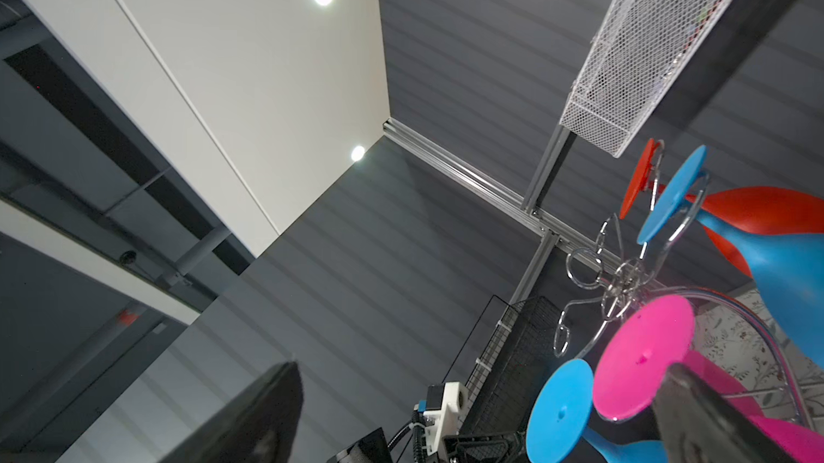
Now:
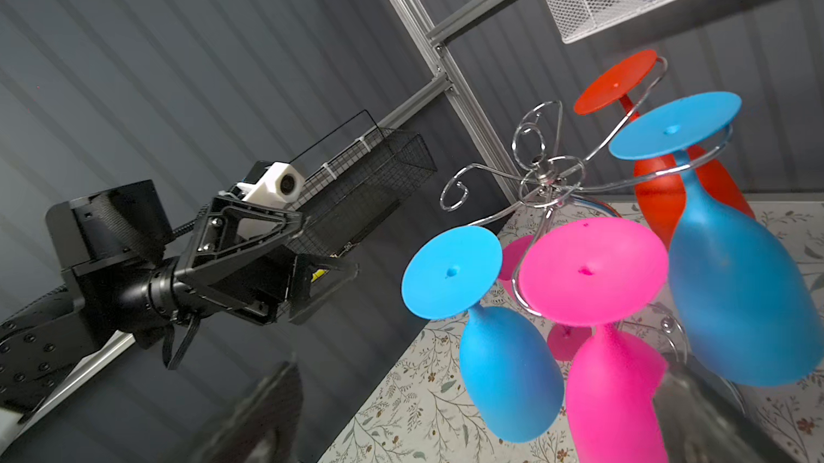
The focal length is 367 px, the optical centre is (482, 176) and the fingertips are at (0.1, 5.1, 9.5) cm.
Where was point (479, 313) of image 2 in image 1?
[615, 453]
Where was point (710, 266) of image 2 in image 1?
[800, 302]
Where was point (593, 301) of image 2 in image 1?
[644, 385]
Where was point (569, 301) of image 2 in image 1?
[627, 394]
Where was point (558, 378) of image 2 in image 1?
out of view
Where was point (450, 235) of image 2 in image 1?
[555, 376]
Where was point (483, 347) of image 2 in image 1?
out of view
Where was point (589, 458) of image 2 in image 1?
out of view
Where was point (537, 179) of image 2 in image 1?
[609, 292]
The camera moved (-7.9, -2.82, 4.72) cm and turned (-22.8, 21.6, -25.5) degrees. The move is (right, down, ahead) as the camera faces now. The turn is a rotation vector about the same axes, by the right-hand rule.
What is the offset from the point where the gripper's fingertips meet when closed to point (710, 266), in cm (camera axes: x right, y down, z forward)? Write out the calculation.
Same point in image 1: (800, 302)
Lens distortion: small
With the camera's turn undone = (800, 302) rotated by (22.8, -21.6, 25.5) degrees = (565, 212)
Shift in x = 565 - 710 = -145 px
Pixels from centre = 565 - 482 = 83 px
Depth = (focal length × move right - pixels from centre × move ahead) / shift = (367 × (-7.9) - 83 × 4.72) / (-145) = (-2899.3 - 391.76) / (-145) = -3291.06 / (-145) = 22.7 cm
Right of the camera ≈ 14.2 cm
Down from the camera ≈ 5.2 cm
From the fingertips = (right, down, depth) - fingertips = (14.2, 5.2, 22.7) - (0.1, 5.1, 9.5) = (14.1, 0.1, 13.2) cm
Between the fingers? no
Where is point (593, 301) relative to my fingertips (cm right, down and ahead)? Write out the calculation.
Same point in image 1: (644, 385)
Lens distortion: small
With the camera's turn undone = (644, 385) rotated by (22.8, -21.6, 25.5) degrees = (432, 229)
Shift in x = 432 - 593 = -161 px
Pixels from centre = 432 - 482 = -50 px
Depth = (focal length × move right - pixels from centre × move ahead) / shift = (367 × (-7.9) - (-50) × 4.72) / (-161) = (-2899.3 - (-236)) / (-161) = -2663.3 / (-161) = 16.5 cm
Right of the camera ≈ 5.0 cm
Down from the camera ≈ 5.2 cm
From the fingertips = (right, down, depth) - fingertips = (5.0, 5.2, 16.5) - (0.1, 5.1, 9.5) = (4.9, 0.1, 7.0) cm
Between the fingers? no
